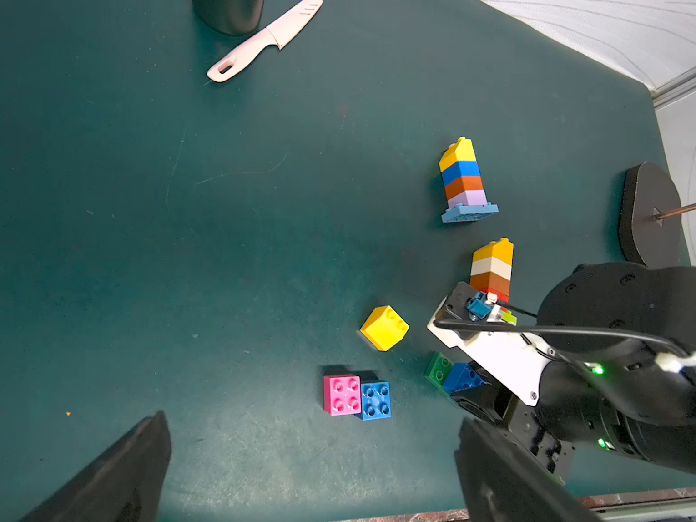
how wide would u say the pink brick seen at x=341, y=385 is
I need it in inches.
1.4
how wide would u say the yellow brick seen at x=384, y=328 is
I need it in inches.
1.5
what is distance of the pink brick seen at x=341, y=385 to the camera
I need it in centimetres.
29.4
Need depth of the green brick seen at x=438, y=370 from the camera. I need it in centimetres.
33.6
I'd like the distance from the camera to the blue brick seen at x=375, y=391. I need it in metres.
0.307
